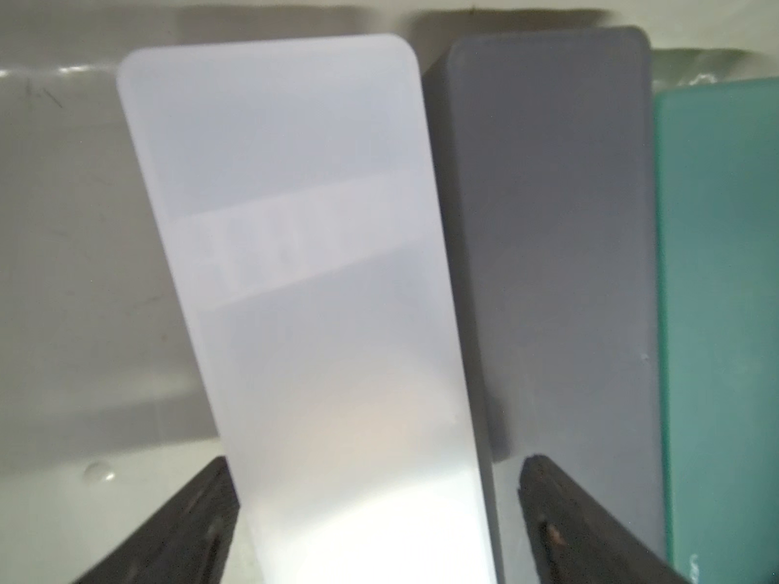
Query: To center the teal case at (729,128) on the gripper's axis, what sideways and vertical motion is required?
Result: right: 4.8 in, then up: 3.3 in
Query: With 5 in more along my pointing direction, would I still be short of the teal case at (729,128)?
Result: no
